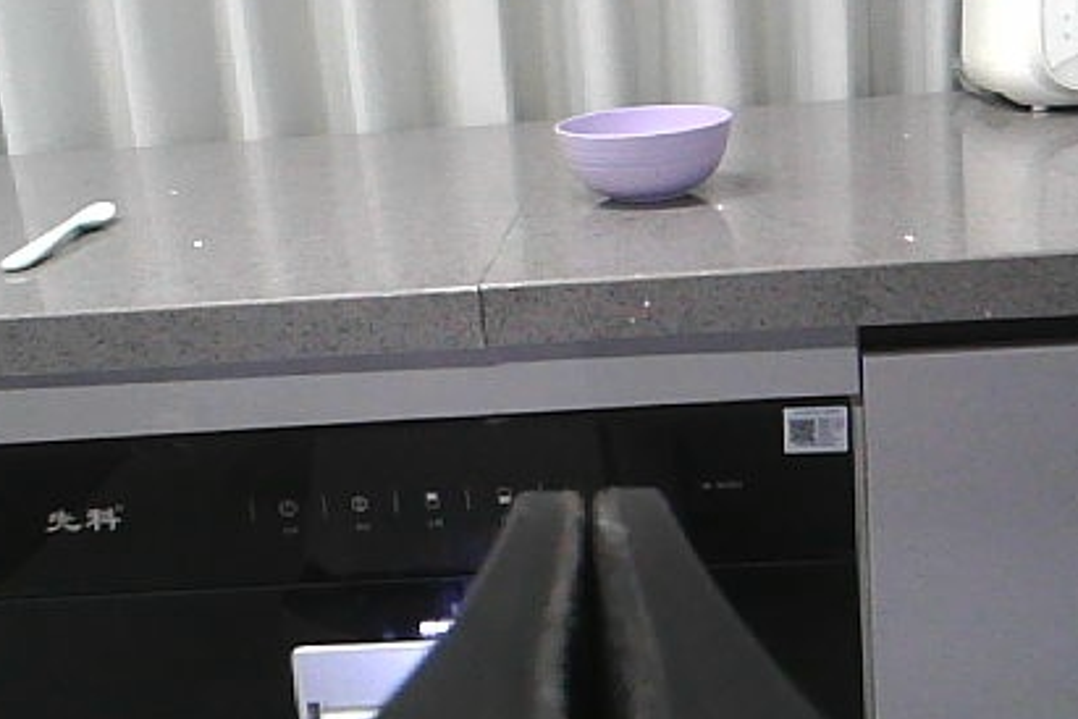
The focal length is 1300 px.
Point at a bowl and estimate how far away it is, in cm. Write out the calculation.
Position in the image: (641, 150)
Endpoints: (565, 153), (722, 153)
Apparent span = 722 - 565 = 157 px
Physical span: about 11.4 cm
Distance = focal length * physical span / apparent span = 1300 * 11.4 / 157 = 94.4 cm
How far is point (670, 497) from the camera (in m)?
0.820
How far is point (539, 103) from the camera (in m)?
1.420
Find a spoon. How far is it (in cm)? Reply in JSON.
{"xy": [100, 211], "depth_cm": 103.3}
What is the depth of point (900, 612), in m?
0.829
